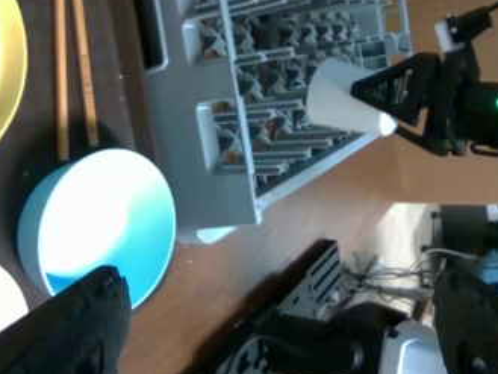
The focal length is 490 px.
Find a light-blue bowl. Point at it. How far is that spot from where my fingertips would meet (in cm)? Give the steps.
Where the fingertips would meet: pixel (275, 295), depth ≈ 9.5 cm
Light-blue bowl: pixel (97, 221), depth ≈ 38.9 cm
Ahead = object depth − fingertip depth = 38.9 − 9.5 = 29.4 cm
Right of the fingertips ≈ -14.4 cm
Down from the fingertips ≈ 4.6 cm
Straight-line distance = √(ahead² + right² + down²) = √(29.4² + (-14.4)² + 4.6²) = 33.1 cm
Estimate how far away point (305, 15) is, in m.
0.671
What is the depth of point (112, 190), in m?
0.388
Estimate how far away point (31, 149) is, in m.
0.351
